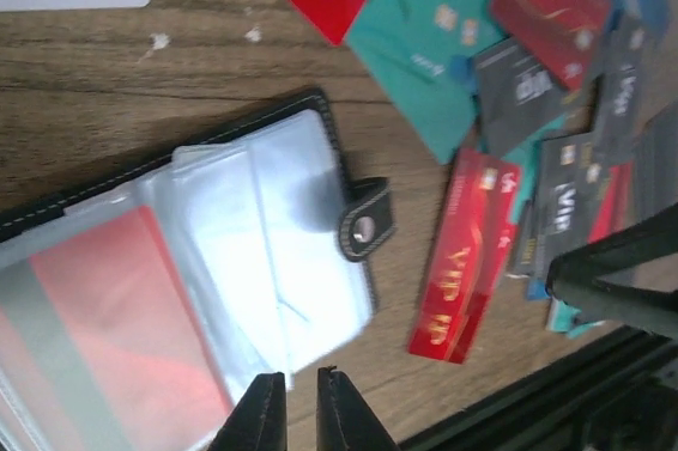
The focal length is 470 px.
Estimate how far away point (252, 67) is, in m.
0.16
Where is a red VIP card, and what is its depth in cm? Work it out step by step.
Position in the image: (471, 249)
Edge pixels: (443, 358), (494, 159)
Apparent span = sqrt((494 - 443)^2 + (358 - 159)^2) = 205 px
Physical span ≈ 11.0 cm
Depth = focal length * physical span / apparent span = 470 * 11.0 / 205 = 25.2 cm
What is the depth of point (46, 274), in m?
0.13
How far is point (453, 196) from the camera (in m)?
0.23
